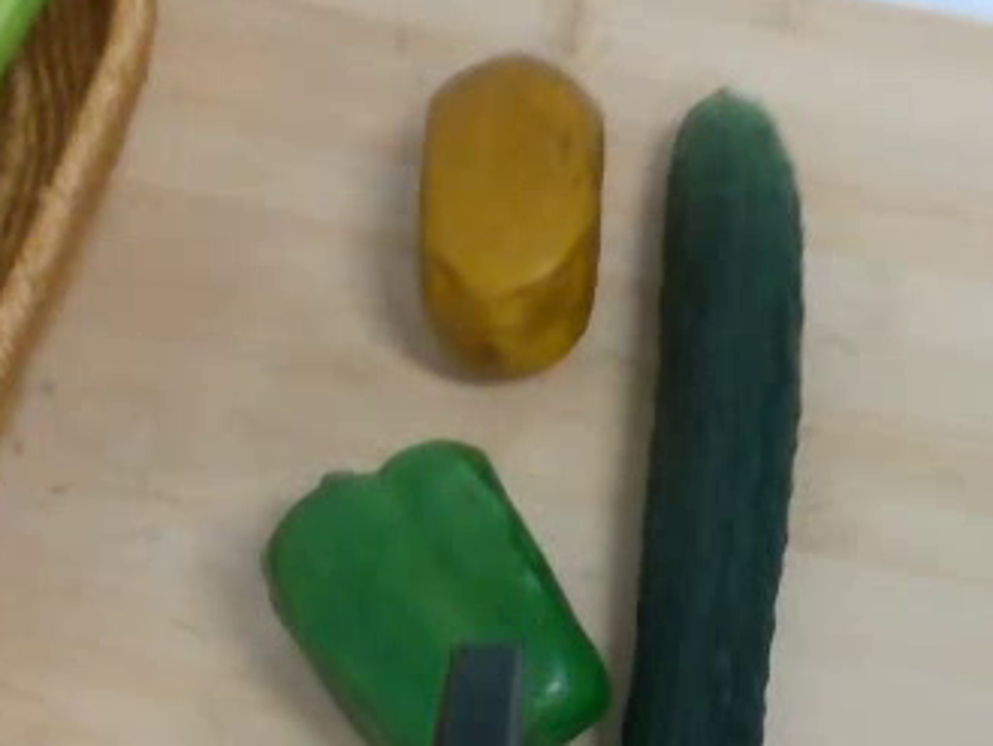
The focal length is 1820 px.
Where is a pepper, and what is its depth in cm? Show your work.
Pixel: (421, 599)
Opposite edges: (325, 681), (542, 556)
Size in pixels = √((542 − 325)² + (681 − 556)²) = 250 px
True size ≈ 5.9 cm
Distance from the camera = focal length × true size / size in pixels = 1820 × 5.9 / 250 = 43.0 cm
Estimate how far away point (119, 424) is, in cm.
50.1
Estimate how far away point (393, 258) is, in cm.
52.9
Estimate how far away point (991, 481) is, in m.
0.518
